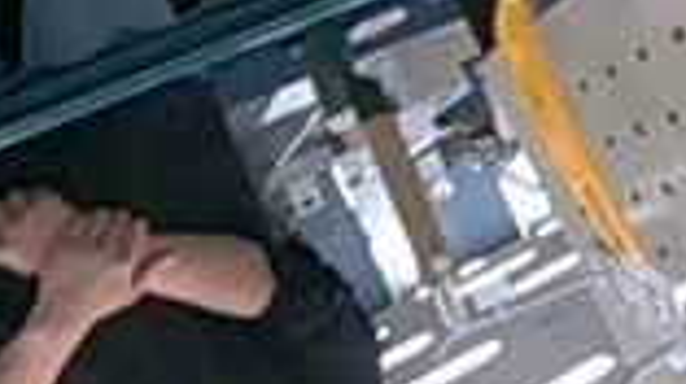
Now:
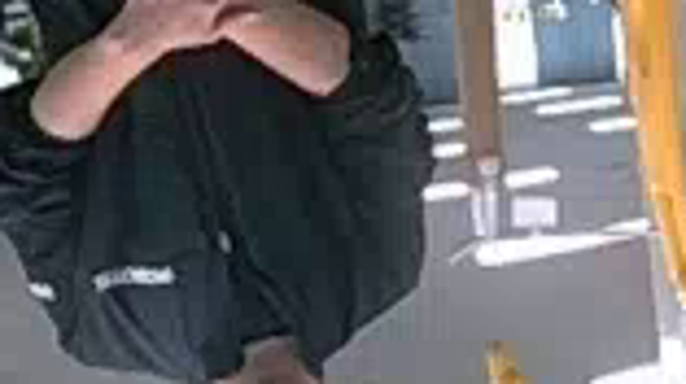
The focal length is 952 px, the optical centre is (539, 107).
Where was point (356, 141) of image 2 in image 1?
[301, 347]
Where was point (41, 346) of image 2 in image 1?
out of view
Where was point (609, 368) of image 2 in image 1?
out of view
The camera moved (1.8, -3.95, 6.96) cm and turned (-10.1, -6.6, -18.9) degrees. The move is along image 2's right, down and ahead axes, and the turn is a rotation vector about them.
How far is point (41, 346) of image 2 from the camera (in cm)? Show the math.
Same point in image 1: out of view, so can't triangulate
Depth ≈ 438.1 cm
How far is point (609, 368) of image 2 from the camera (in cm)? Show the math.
Same point in image 1: out of view, so can't triangulate
Depth ≈ 378.5 cm
